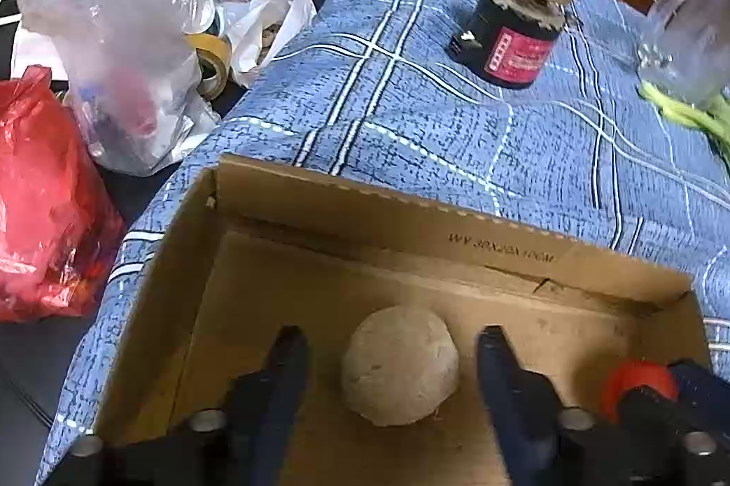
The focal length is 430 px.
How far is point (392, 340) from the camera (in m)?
0.112
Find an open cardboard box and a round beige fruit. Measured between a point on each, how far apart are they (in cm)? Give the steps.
Open cardboard box: pixel (395, 229), depth ≈ 14.6 cm
Round beige fruit: pixel (399, 375), depth ≈ 10.9 cm
Offset across the image ≈ 3.8 cm
Depth offset = 14.6 − 10.9 = 3.7 cm
Distance = √(offset across the image² + depth offset²) = √(3.8² + 3.7²) = 5.3 cm
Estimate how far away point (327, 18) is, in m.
0.253
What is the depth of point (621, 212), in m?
0.218
